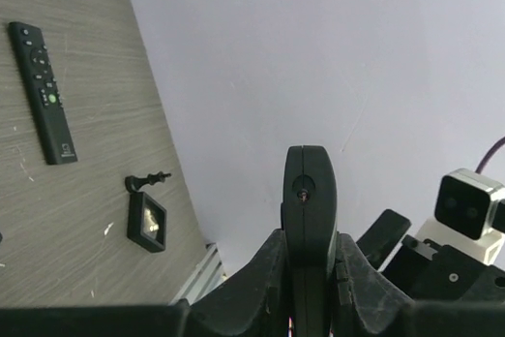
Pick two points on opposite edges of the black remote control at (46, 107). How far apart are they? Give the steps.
Actual size ≈ 15.0 cm
Opposite edges: (22, 23), (62, 163)
Size in pixels = sqrt((62 - 22)^2 + (163 - 23)^2) = 146 px
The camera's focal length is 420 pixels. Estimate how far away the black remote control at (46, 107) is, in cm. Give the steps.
Depth = focal length * actual size / size in pixels = 420 * 15.0 / 146 = 43.2 cm
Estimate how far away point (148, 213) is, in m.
0.61
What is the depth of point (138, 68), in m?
0.72
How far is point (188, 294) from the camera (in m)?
0.71
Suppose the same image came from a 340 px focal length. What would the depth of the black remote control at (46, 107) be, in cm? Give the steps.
Depth = focal length * actual size / size in pixels = 340 * 15.0 / 146 = 34.9 cm
